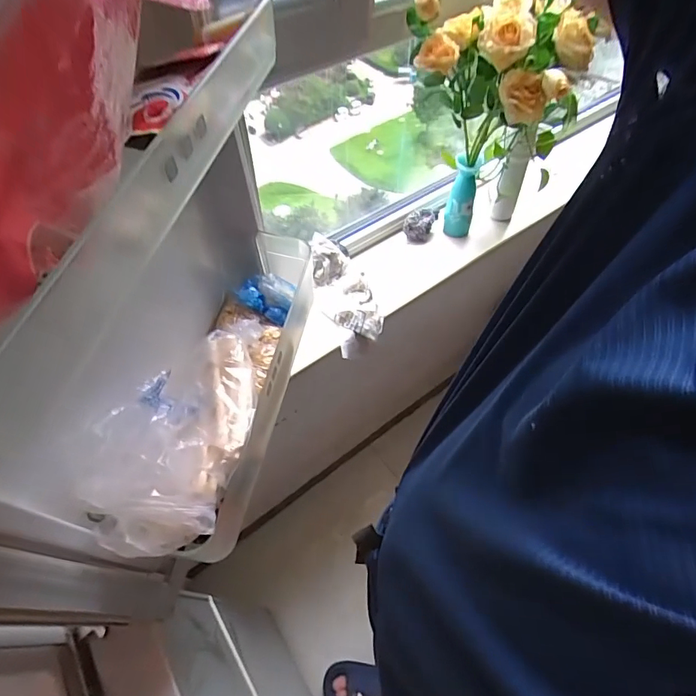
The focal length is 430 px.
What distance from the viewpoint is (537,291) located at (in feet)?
0.970

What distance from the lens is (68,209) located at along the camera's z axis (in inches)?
7.35

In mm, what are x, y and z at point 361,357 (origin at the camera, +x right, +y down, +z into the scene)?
(28, 20, 890)

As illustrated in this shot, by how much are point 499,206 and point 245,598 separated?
1.250 meters

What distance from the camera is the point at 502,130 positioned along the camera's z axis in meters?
0.840

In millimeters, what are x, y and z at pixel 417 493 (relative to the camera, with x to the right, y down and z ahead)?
(60, 127, 374)

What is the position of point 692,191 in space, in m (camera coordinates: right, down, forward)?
(0.166, -0.075, 0.207)

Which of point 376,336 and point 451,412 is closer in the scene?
point 451,412

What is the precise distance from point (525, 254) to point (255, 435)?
33.34 inches

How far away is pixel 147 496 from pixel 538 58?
0.738 m

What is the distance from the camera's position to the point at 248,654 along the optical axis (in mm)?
1161

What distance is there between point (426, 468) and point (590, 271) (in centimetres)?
20.4

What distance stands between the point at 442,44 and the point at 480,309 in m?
0.740

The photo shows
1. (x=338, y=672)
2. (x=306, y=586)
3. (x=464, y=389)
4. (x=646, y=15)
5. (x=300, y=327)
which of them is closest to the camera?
(x=646, y=15)

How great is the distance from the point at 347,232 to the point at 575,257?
742 mm

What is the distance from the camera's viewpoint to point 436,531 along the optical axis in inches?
12.26

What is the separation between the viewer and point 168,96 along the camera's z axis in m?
0.296

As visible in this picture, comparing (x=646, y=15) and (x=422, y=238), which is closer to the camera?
(x=646, y=15)

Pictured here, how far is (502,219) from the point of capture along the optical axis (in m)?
0.987

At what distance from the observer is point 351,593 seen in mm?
1312

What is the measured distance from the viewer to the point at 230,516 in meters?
0.447

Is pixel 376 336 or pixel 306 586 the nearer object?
pixel 376 336

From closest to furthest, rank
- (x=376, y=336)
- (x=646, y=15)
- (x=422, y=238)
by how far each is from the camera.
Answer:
(x=646, y=15)
(x=376, y=336)
(x=422, y=238)
